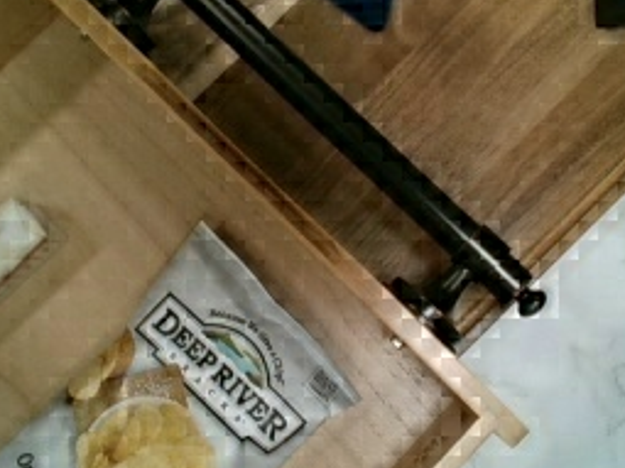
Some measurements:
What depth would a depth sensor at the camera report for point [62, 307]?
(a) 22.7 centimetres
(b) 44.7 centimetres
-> b
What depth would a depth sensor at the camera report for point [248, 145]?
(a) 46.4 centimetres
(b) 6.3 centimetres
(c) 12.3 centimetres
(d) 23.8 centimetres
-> a
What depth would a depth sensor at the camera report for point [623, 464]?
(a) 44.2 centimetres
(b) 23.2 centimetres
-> a
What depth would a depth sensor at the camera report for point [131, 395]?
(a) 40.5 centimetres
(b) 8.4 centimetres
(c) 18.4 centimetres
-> a
